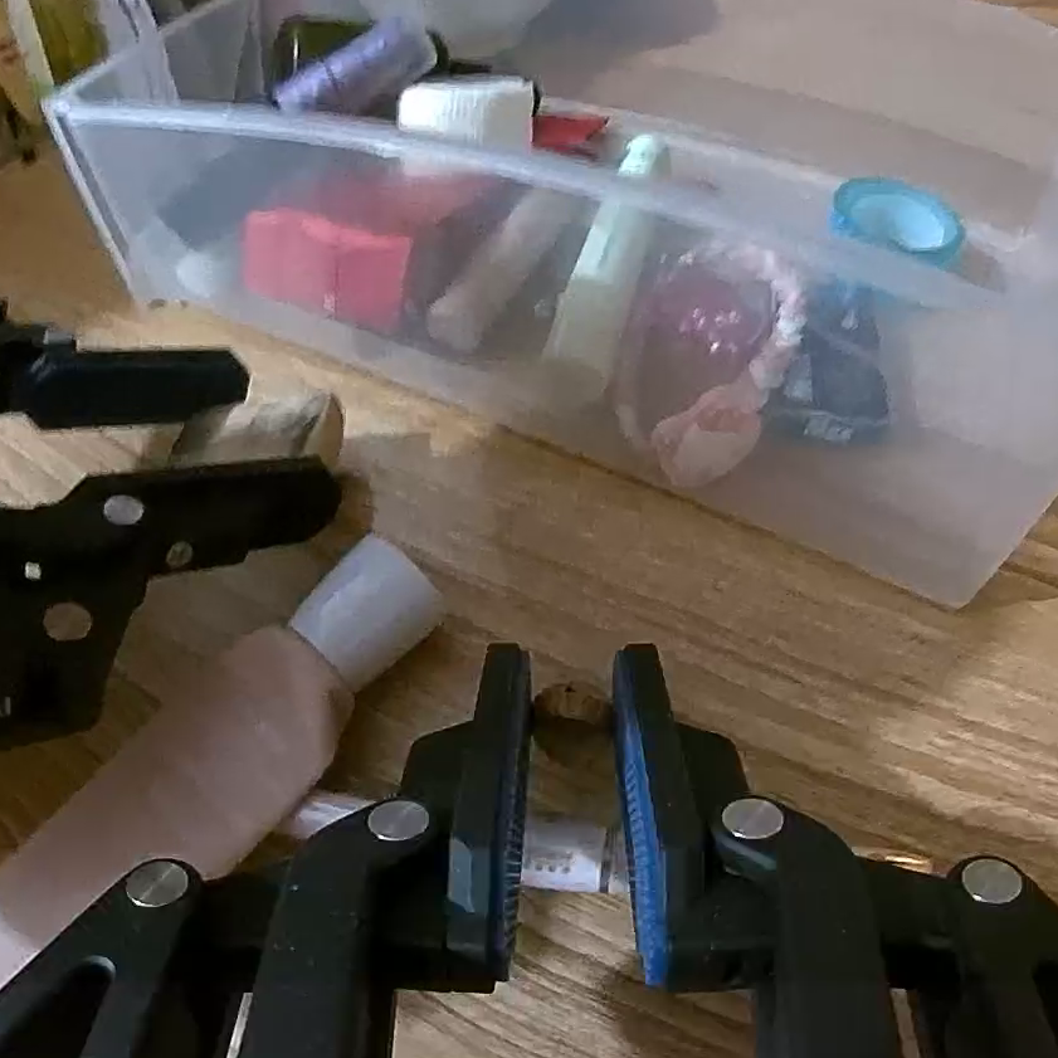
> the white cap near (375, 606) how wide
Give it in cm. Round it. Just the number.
2
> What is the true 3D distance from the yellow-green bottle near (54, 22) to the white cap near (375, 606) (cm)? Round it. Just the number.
36
